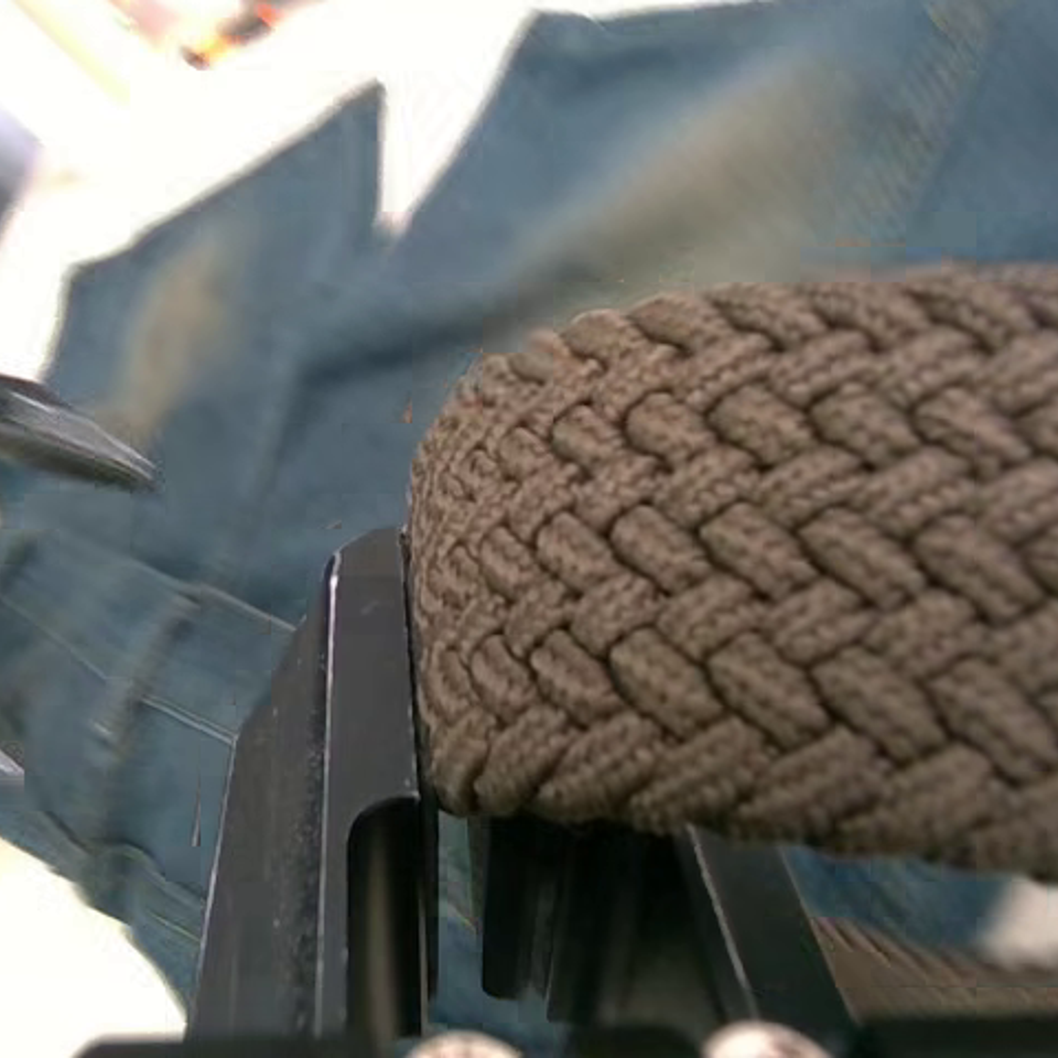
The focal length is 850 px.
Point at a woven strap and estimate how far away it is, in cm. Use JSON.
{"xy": [768, 549], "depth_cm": 5.4}
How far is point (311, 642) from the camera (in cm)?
7.3
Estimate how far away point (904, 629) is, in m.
0.051
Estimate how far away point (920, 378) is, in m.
0.055
